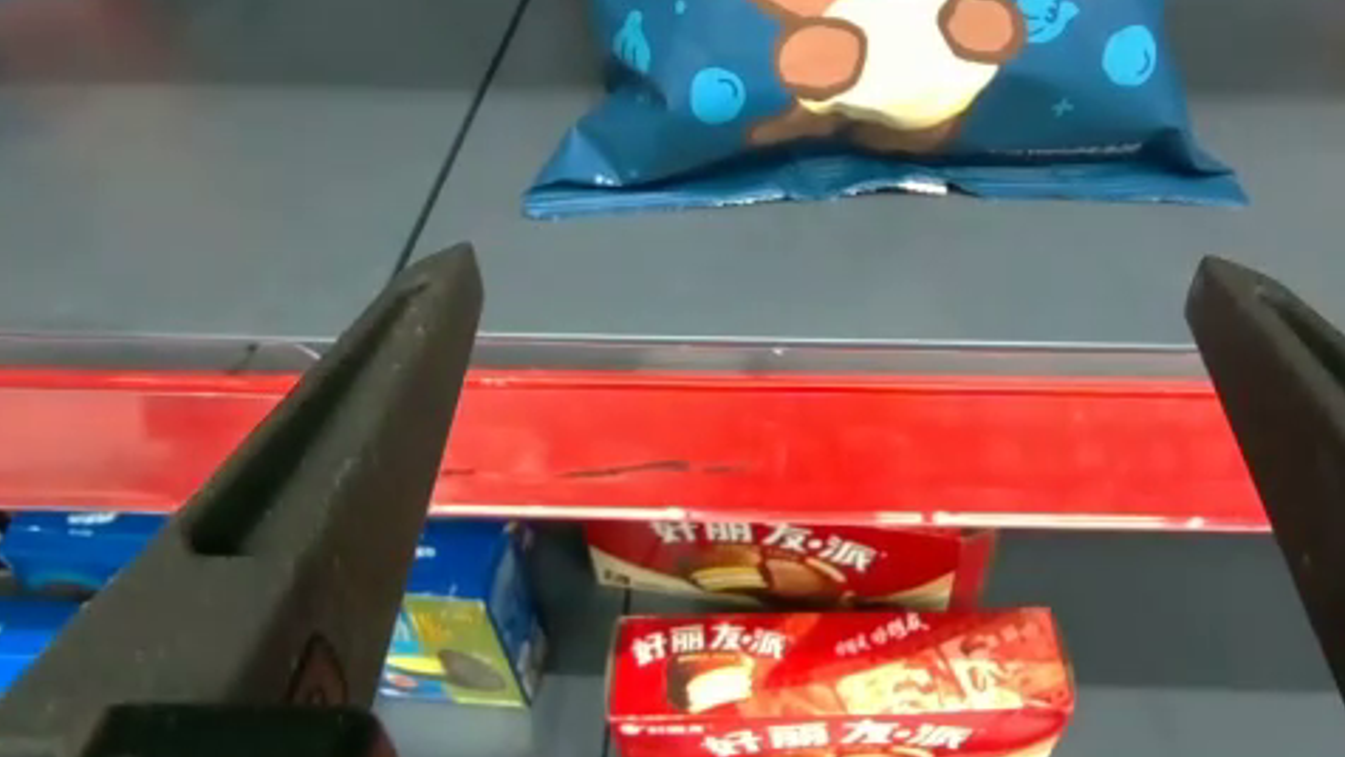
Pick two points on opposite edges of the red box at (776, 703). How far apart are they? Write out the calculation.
Physical size ≈ 23.8 cm
Edges: (608, 707), (1071, 698)
Size in pixels = √((1071 − 608)² + (707 − 698)²) = 463 px
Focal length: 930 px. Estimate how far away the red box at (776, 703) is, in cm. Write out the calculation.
Depth = focal length × physical size ÷ size in pixels = 930 × 23.8 ÷ 463 = 47.8 cm
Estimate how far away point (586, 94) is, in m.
0.327
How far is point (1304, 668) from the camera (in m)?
0.551
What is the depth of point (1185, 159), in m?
0.278
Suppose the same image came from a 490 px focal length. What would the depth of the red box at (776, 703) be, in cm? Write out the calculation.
Depth = focal length × physical size ÷ size in pixels = 490 × 23.8 ÷ 463 = 25.2 cm
